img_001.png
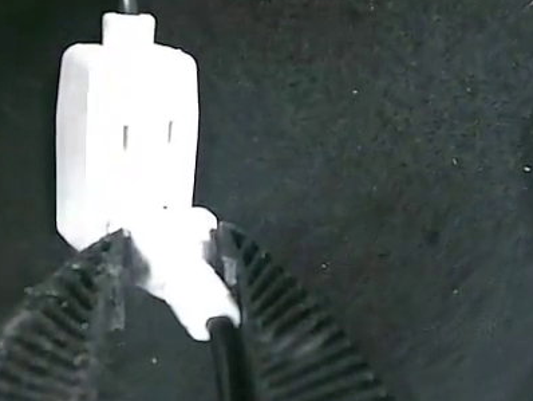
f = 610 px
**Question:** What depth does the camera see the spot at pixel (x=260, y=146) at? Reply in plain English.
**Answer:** 152 millimetres.

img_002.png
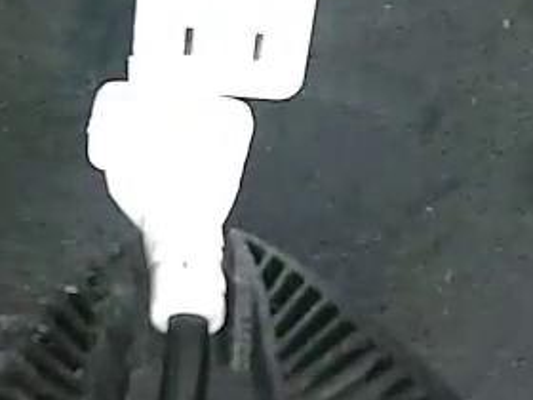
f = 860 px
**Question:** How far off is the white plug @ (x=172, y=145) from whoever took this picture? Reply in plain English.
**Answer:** The white plug @ (x=172, y=145) sits about 133 millimetres away.

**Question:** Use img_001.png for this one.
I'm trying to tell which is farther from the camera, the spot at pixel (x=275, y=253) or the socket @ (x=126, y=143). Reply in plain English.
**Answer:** The spot at pixel (x=275, y=253) sits farther back.

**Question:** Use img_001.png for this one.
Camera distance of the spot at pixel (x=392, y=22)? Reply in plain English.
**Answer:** Its depth is about 146 millimetres.

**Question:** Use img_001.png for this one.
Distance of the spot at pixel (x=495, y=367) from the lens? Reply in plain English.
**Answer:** I'd estimate 194 millimetres.

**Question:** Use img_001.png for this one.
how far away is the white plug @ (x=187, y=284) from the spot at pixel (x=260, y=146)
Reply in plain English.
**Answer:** Best guess: 48 millimetres.

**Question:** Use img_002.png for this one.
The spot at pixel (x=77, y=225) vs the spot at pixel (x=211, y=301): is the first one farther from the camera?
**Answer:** yes

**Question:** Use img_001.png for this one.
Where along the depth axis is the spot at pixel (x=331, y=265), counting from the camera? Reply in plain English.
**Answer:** Maybe 170 millimetres.

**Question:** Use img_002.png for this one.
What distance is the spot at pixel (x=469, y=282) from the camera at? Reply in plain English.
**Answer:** About 205 millimetres.

